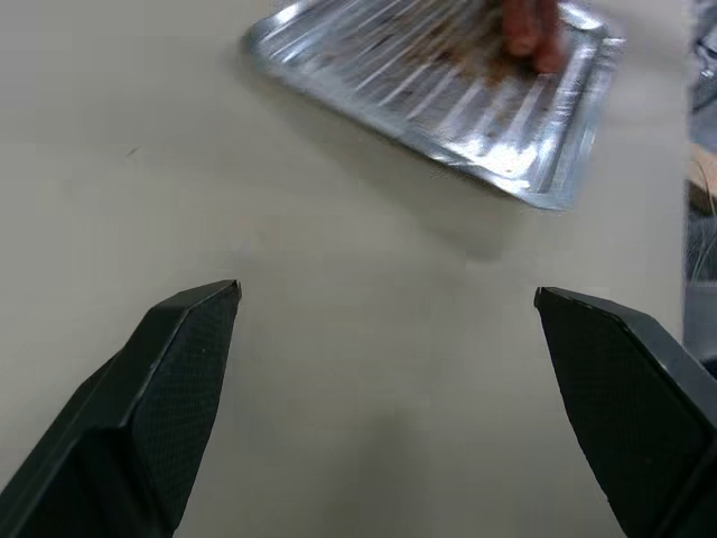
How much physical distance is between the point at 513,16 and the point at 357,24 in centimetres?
9.0

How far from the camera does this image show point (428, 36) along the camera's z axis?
25.3cm

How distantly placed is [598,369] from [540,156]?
6.35 inches

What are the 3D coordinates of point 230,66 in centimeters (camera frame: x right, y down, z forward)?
(-5.7, -9.1, 19.6)

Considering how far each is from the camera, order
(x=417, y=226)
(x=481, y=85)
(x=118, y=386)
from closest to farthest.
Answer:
(x=118, y=386)
(x=417, y=226)
(x=481, y=85)

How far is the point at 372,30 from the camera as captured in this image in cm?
24.2

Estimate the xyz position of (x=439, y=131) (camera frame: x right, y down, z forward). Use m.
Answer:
(0.038, -0.065, 0.206)

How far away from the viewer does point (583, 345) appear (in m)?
0.081

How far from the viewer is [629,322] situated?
2.83 inches

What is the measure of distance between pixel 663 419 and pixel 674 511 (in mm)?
12

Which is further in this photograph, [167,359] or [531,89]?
[531,89]

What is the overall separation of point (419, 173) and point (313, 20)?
113 mm

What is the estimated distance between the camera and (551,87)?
9.87 inches

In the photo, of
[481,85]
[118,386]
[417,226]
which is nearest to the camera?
[118,386]

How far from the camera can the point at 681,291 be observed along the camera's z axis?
0.188 m

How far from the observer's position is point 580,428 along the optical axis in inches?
3.18

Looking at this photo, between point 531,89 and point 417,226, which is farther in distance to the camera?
point 531,89

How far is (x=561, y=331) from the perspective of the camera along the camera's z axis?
9.0cm

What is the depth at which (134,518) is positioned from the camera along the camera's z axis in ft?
0.199

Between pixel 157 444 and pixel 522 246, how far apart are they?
5.93 inches

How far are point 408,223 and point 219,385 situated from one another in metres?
0.102

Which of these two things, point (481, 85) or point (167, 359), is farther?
point (481, 85)

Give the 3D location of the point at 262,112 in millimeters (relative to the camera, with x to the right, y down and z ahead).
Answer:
(-40, -67, 185)
